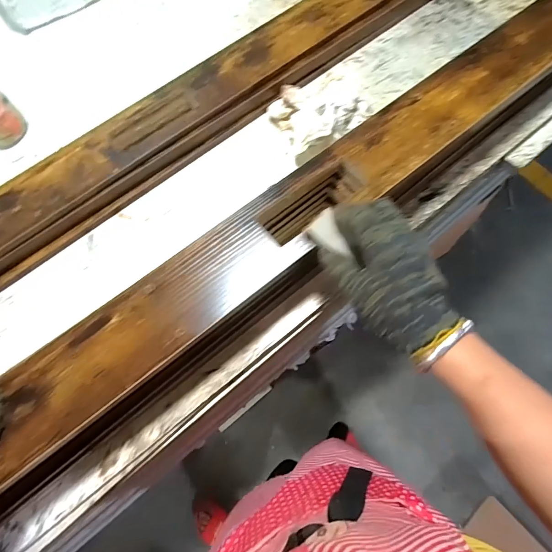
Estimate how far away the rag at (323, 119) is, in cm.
51.9
